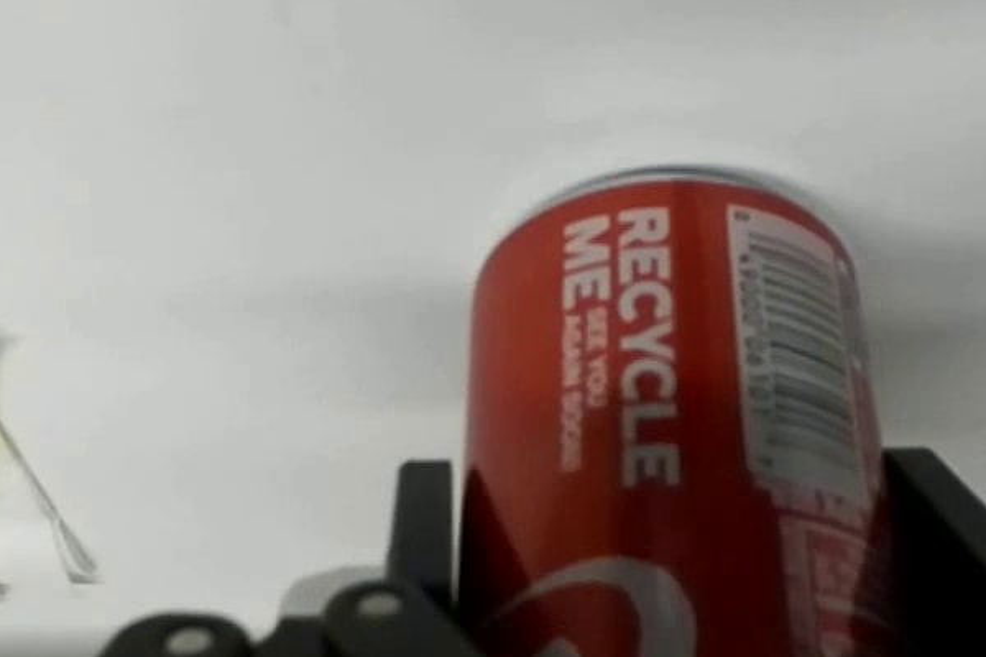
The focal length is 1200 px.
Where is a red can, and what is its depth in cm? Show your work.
Position in the image: (671, 449)
Edges: (462, 508), (879, 461)
Span in pixels = sqrt((879 - 462)^2 + (508 - 461)^2) = 420 px
Real span ≈ 5.2 cm
Depth = focal length * real span / span in pixels = 1200 * 5.2 / 420 = 14.9 cm
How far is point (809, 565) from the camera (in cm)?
13.4
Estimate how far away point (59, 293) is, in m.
0.202
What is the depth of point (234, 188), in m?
0.175
